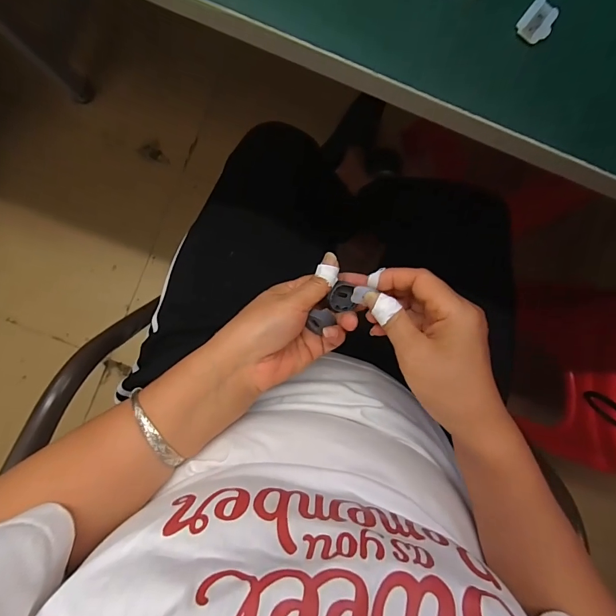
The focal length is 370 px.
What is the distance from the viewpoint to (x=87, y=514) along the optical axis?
0.807ft

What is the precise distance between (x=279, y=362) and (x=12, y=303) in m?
0.93

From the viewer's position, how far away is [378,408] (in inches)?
13.29

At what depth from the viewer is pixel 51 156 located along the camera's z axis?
867 mm

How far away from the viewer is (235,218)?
538mm

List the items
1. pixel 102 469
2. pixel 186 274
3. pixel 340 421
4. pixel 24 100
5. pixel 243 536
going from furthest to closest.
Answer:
pixel 24 100 → pixel 186 274 → pixel 340 421 → pixel 102 469 → pixel 243 536

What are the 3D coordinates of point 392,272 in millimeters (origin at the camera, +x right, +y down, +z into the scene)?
(64, -27, 284)

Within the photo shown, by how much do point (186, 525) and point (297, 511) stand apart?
62 mm

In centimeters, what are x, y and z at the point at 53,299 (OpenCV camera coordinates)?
(-62.6, -2.0, 92.9)

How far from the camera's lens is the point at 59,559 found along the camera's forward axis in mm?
225

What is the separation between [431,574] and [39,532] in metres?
0.22

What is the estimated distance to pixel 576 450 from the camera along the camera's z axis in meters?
0.63

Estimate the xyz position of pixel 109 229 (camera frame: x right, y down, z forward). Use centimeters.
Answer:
(-49.6, -19.5, 94.1)

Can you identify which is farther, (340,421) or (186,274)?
(186,274)

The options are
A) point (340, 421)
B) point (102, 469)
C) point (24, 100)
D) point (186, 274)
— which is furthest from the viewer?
point (24, 100)

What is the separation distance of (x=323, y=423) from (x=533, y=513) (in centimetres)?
16.4

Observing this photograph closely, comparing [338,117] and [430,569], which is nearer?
[430,569]

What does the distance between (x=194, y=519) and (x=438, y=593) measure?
134 millimetres

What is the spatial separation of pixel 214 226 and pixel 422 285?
1.090ft

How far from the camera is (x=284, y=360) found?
0.984 ft

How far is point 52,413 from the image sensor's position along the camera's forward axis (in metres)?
0.34

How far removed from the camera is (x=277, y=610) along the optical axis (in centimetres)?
16.6

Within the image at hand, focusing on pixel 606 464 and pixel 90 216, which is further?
pixel 90 216
